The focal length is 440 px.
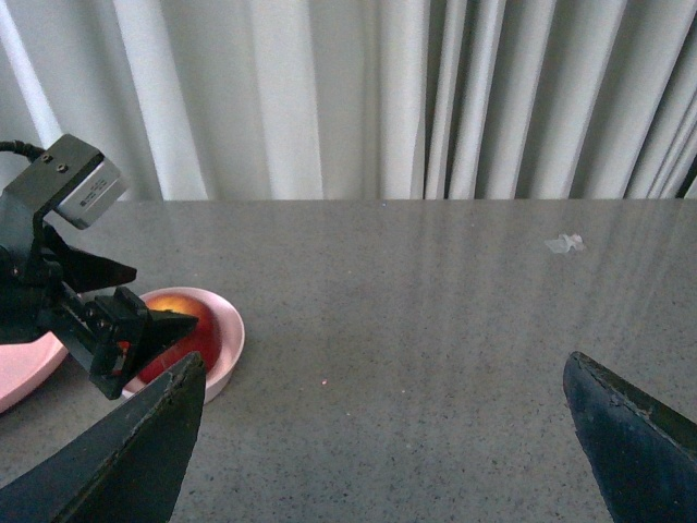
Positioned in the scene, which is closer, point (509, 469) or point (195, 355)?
point (195, 355)

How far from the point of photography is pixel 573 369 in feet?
0.320

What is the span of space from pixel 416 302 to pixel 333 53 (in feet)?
1.180

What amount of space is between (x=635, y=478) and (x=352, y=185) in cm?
65.8

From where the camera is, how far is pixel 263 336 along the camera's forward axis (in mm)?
444

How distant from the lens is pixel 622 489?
3.23 inches

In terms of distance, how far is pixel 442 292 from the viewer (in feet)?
1.658

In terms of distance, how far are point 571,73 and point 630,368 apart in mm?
414

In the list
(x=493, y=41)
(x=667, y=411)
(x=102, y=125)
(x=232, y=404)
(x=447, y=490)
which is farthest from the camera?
(x=102, y=125)

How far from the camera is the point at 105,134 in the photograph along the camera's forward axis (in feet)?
2.199

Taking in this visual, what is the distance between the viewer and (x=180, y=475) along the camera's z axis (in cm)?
8.8

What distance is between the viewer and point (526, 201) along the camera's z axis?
711mm

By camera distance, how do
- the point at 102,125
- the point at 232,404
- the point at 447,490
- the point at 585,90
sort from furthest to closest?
the point at 102,125 > the point at 585,90 > the point at 232,404 > the point at 447,490

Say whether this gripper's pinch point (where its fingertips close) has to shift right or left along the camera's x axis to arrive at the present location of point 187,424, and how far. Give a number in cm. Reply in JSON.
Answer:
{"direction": "left", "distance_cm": 4.2}

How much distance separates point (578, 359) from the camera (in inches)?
3.78

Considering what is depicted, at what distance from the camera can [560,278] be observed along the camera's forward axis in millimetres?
528

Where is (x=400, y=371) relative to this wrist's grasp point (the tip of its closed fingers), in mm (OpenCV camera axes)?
(40, 75, 305)

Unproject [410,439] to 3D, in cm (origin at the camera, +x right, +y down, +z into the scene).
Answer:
(4.9, 13.8, 34.5)

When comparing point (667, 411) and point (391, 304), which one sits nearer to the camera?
point (667, 411)

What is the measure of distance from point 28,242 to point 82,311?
5.9cm

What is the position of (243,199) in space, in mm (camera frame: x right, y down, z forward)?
(-181, -115, 745)

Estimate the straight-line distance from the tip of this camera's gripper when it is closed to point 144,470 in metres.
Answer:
0.052

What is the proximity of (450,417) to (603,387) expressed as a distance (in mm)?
297

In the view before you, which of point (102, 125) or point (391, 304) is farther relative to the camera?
point (102, 125)

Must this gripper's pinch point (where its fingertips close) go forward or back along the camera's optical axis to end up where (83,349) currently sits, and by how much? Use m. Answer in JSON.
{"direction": "forward", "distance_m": 0.188}

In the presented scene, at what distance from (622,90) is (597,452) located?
2.246 ft

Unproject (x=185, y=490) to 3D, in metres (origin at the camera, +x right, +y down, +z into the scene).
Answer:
(-0.118, 0.162, 0.311)
